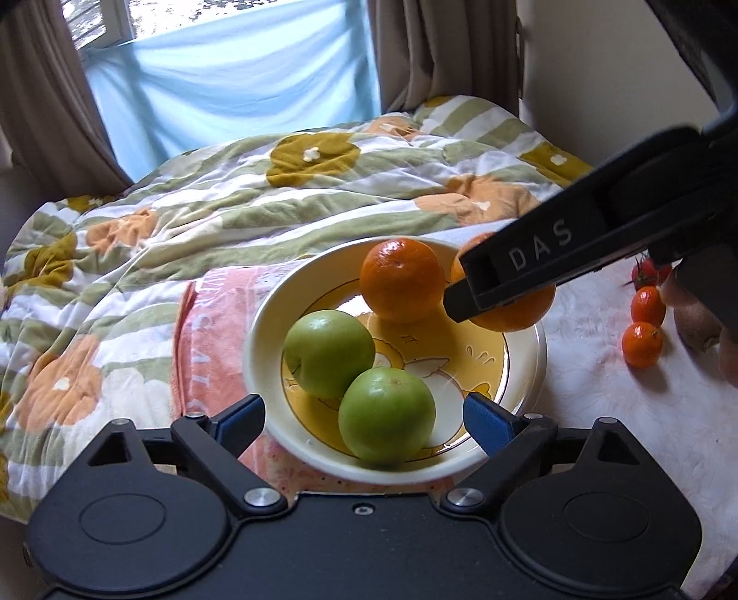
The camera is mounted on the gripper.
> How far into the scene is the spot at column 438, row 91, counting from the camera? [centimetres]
about 101.9 cm
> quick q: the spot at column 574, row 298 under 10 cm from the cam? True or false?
false
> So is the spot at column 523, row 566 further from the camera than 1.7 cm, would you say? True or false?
true
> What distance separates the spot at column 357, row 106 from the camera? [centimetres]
about 127.4 cm
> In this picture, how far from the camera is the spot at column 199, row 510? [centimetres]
about 5.3 cm
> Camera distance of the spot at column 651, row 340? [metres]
about 0.192 m
